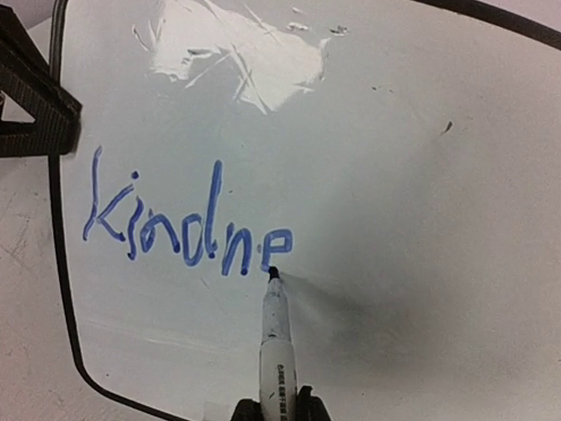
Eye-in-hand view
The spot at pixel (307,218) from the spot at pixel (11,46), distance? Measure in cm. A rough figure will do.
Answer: 13
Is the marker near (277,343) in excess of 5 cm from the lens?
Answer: yes
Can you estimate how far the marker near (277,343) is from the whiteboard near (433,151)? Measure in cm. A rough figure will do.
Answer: 7
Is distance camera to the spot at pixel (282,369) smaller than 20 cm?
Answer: yes
